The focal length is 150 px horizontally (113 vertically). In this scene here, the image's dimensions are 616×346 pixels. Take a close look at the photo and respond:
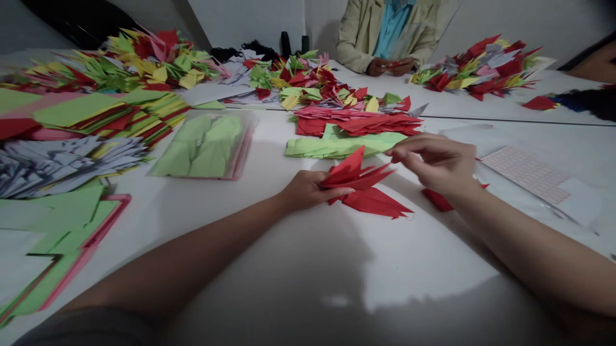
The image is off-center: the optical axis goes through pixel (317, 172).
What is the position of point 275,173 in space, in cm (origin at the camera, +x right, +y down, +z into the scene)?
(-8.6, 0.3, 31.0)

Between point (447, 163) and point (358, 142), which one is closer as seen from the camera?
point (447, 163)

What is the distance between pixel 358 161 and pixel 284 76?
0.483 m

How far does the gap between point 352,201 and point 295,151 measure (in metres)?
0.185

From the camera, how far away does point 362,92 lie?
458mm

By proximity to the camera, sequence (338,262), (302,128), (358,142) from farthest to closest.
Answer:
(302,128)
(358,142)
(338,262)

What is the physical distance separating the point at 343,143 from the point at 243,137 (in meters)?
0.217

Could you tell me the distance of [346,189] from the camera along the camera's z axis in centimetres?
24.1

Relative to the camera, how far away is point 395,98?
429mm

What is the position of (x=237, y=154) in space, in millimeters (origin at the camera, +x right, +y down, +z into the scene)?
(-162, -49, 308)

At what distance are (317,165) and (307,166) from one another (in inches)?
0.91

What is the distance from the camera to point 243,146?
12.89 inches

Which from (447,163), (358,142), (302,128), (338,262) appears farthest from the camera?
(302,128)

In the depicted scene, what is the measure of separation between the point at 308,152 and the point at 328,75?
1.202 ft

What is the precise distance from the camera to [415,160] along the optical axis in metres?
0.173

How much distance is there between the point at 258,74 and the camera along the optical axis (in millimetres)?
501

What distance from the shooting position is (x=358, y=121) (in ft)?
1.083

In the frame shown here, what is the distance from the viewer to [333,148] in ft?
1.063

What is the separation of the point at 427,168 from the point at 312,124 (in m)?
0.286

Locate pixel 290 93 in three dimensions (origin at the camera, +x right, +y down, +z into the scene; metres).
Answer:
(-0.075, -0.294, 0.424)

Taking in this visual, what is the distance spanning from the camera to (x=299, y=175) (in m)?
0.238

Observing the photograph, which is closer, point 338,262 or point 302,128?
point 338,262
